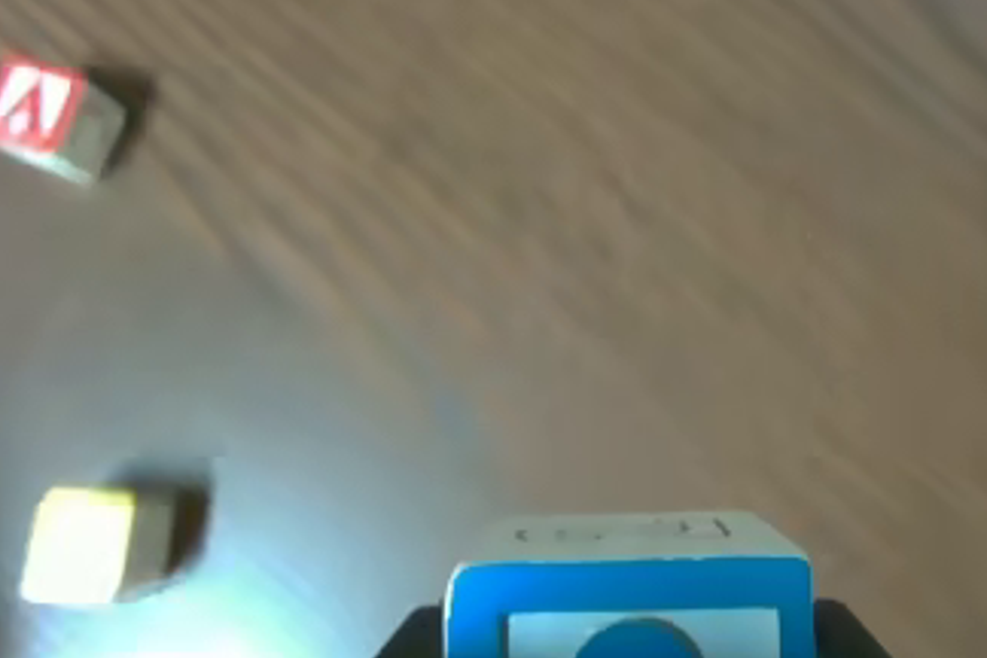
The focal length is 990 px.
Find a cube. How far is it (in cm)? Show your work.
Location: (53, 120)
Edges: (34, 162), (73, 70)
Apparent span = √((73 - 34)² + (162 - 70)²) = 100 px
Actual span ≈ 3.5 cm
Depth = focal length × actual span / apparent span = 990 × 3.5 / 100 = 34.6 cm
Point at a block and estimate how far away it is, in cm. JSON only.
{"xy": [629, 622], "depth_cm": 7.9}
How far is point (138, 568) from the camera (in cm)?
32.1
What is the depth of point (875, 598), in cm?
33.4
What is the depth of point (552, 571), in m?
0.08
